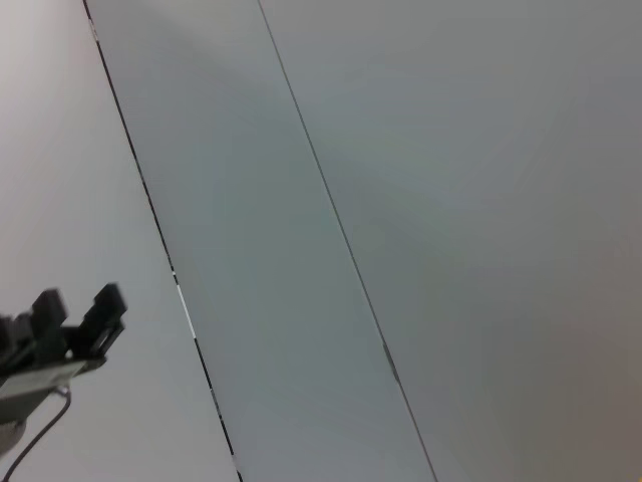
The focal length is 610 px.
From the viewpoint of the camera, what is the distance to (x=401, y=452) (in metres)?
0.73

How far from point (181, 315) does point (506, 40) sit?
0.69 meters

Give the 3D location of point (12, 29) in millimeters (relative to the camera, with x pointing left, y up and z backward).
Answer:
(518, 350, -1006)

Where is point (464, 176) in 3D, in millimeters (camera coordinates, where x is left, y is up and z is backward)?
(-137, 66, -607)

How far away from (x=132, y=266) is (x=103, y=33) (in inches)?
16.57

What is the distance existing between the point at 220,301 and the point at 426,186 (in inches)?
17.40

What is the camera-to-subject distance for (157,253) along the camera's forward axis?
3.387 feet

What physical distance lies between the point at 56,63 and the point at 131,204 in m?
0.27

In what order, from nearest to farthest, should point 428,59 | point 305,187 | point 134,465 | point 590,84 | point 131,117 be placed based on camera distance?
1. point 590,84
2. point 428,59
3. point 305,187
4. point 134,465
5. point 131,117

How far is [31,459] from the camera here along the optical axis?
0.84 m

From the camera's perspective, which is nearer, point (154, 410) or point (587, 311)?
point (587, 311)

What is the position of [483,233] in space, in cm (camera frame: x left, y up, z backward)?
(-15.4, 0.9, -60.3)

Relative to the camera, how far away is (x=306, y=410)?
0.85 meters

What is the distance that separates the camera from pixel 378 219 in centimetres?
69.6

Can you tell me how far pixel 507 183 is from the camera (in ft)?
1.89

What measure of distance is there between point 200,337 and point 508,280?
0.58m

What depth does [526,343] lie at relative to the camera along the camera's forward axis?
59.0cm

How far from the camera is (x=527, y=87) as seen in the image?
549 mm

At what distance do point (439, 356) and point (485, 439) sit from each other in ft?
0.31

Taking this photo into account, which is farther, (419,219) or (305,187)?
(305,187)

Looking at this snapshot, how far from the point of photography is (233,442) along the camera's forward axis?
994mm

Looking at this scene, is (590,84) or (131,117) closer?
(590,84)

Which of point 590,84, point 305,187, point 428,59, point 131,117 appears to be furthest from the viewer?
point 131,117
